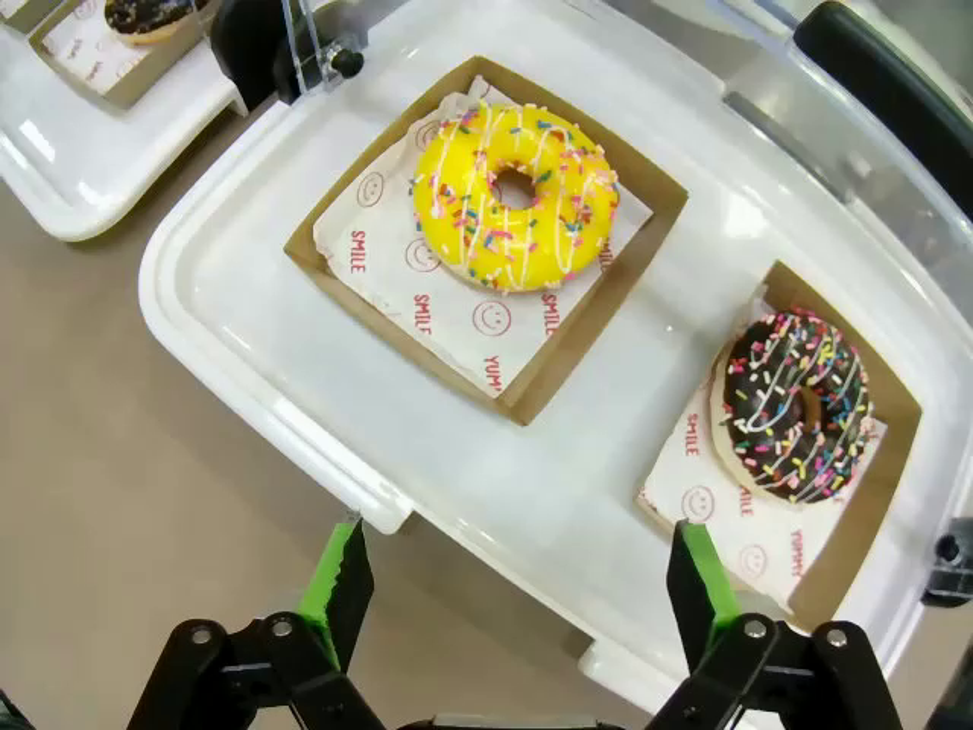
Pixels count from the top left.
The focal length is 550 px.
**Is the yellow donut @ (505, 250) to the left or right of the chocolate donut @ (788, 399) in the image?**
left

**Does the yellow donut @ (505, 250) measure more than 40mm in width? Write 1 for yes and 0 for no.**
1

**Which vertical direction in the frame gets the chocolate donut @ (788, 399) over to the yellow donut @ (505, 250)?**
up

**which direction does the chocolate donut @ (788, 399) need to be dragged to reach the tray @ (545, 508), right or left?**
left

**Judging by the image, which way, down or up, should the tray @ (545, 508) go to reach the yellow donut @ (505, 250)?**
up

